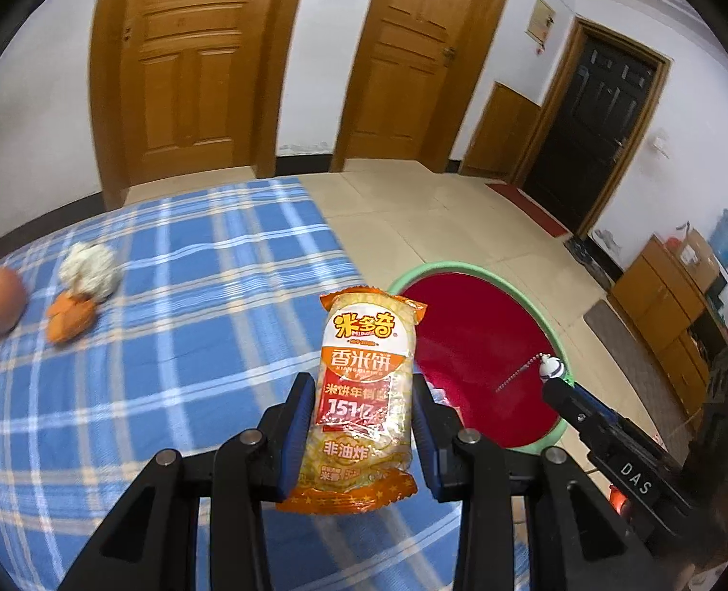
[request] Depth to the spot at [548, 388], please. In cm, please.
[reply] 15.3 cm
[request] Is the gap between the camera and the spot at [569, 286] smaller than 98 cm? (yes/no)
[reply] no
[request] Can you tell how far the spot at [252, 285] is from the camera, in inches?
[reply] 9.7 in
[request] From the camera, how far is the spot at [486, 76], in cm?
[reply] 155.3 cm
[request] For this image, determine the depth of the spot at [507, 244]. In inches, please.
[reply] 62.8 in
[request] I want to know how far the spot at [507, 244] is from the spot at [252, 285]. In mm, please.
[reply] 1680 mm
